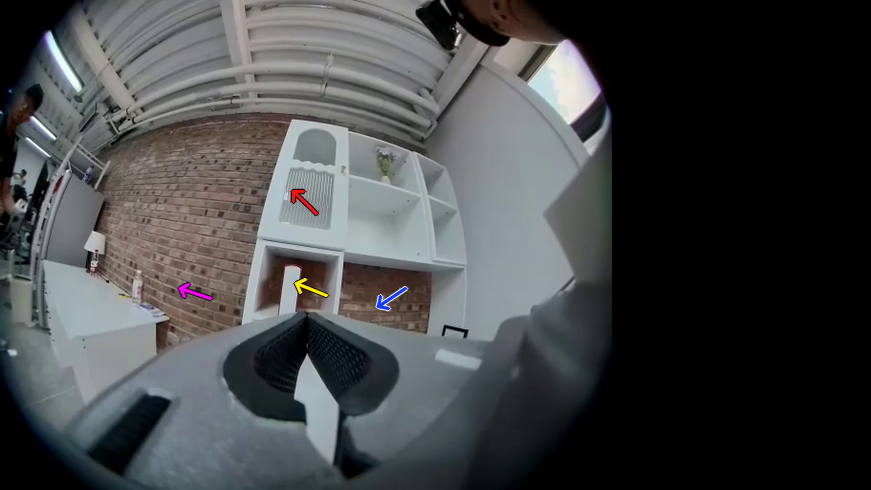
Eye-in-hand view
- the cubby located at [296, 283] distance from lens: 407 millimetres
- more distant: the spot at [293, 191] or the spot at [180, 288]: the spot at [180, 288]
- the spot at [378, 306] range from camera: 733 millimetres
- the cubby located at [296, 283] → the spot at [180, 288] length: 796 millimetres
